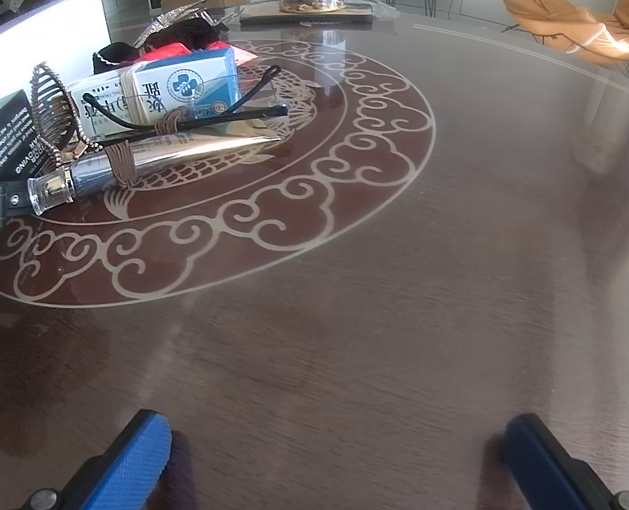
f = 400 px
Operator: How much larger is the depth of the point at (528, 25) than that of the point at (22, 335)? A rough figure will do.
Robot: 126 centimeters
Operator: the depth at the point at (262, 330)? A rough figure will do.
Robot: 14 centimeters
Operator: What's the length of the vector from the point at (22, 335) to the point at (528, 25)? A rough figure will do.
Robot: 200 centimeters
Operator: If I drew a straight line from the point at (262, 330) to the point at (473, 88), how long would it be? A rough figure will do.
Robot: 26 centimeters
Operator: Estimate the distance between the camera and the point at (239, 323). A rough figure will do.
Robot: 14 centimeters
